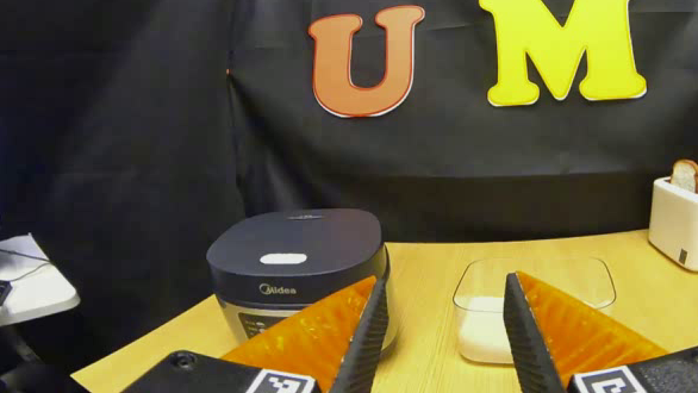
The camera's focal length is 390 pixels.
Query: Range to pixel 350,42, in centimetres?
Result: About 86.2 cm from the camera.
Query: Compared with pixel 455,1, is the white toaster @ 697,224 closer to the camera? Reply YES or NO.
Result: YES.
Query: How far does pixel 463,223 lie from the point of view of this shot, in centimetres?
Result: The camera is 84.1 cm from pixel 463,223.
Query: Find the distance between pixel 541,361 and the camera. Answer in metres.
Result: Estimated at 0.084 m.
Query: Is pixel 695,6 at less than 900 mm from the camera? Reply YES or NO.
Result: YES.
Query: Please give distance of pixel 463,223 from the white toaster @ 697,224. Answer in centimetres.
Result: Best guess: 51.1 cm.
